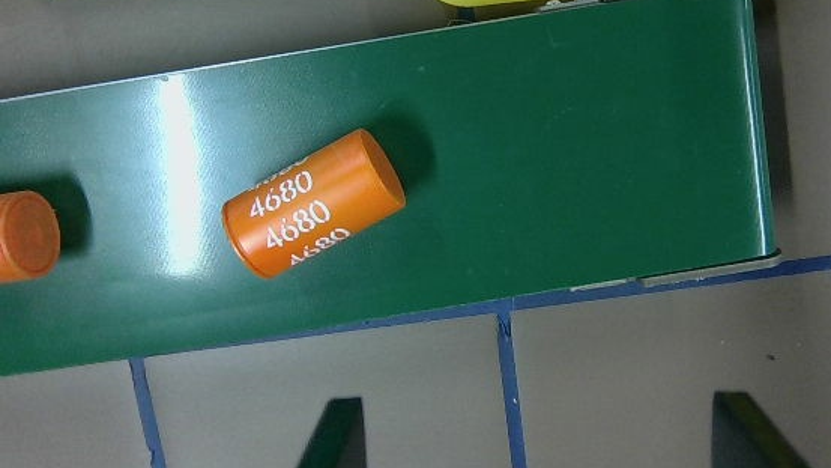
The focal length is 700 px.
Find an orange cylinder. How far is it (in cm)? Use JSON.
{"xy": [316, 203], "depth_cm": 35.2}
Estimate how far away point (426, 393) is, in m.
0.475
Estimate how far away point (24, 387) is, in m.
0.468
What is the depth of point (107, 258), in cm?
38.4
